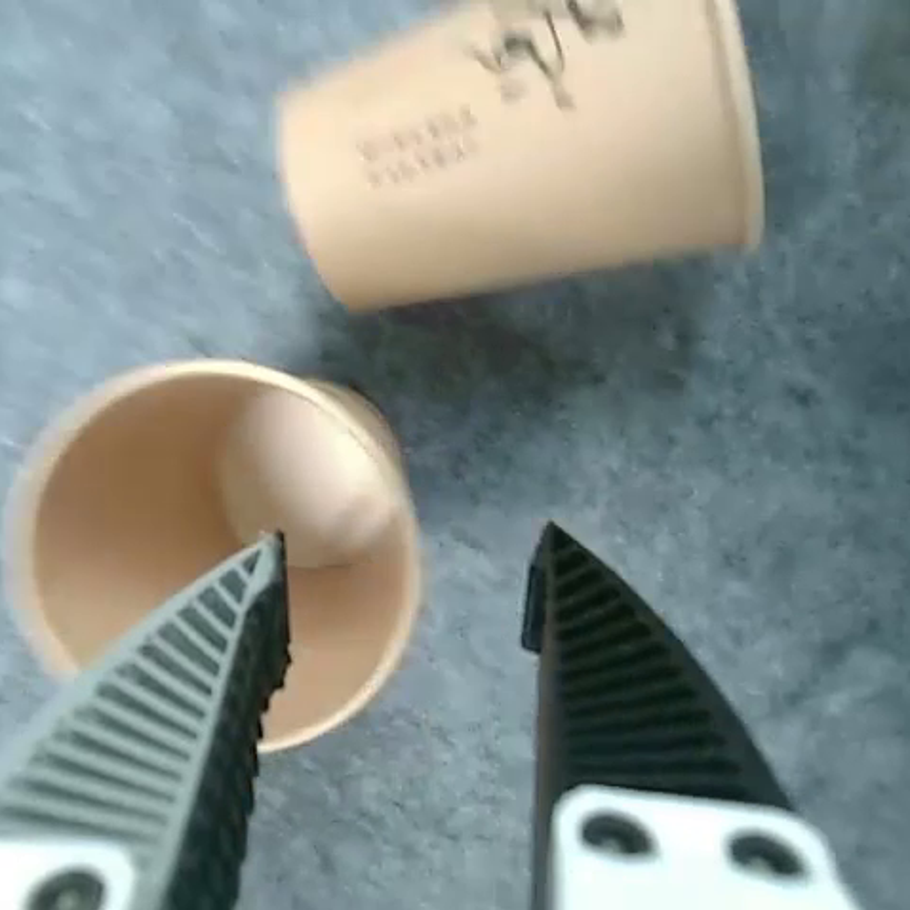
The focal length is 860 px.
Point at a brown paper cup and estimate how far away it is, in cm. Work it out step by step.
Pixel: (520, 141)
Edges: (285, 180), (752, 100)
Span in the image = sqrt((752 - 285)**2 + (180 - 100)**2) = 474 px
Physical span ~ 8.6 cm
Depth = focal length * physical span / span in the image = 860 * 8.6 / 474 = 15.6 cm
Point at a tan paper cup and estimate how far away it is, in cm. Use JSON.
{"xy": [223, 423], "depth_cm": 22.5}
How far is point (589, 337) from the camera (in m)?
0.221
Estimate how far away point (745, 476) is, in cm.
22.1
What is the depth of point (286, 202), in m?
0.226
